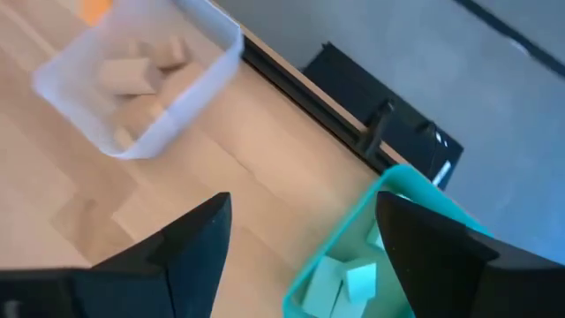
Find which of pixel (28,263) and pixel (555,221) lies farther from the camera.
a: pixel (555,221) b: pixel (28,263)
a
